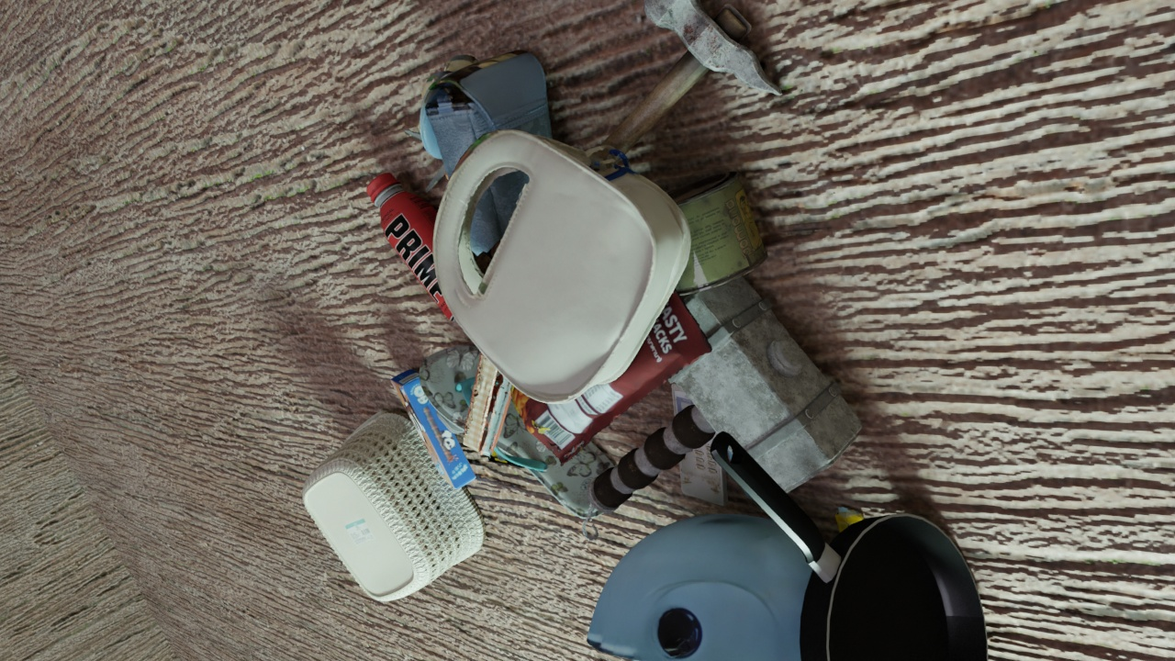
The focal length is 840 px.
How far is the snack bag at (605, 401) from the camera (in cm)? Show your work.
Edge pixels: (529, 431), (700, 327)
Actual size across the line of sight ≈ 17.4 cm
Size in pixels = sqrt((700 - 529)^2 + (431 - 327)^2) = 200 px
Depth = focal length * actual size / size in pixels = 840 * 17.4 / 200 = 73.1 cm
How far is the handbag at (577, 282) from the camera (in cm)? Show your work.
Edge pixels: (442, 195), (665, 306)
Actual size across the line of sight ≈ 19.7 cm
Size in pixels = sqrt((665 - 442)^2 + (306 - 195)^2) = 249 px
Depth = focal length * actual size / size in pixels = 840 * 19.7 / 249 = 66.5 cm
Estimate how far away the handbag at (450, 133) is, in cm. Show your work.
Edge pixels: (527, 52), (476, 253)
Actual size across the line of sight ≈ 19.3 cm
Size in pixels = sqrt((527 - 476)^2 + (253 - 52)^2) = 207 px
Depth = focal length * actual size / size in pixels = 840 * 19.3 / 207 = 78.3 cm
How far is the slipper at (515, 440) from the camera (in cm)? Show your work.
Edge pixels: (419, 369), (597, 512)
Actual size across the line of sight ≈ 25.5 cm
Size in pixels = sqrt((597 - 419)^2 + (512 - 369)^2) = 228 px
Depth = focal length * actual size / size in pixels = 840 * 25.5 / 228 = 93.9 cm
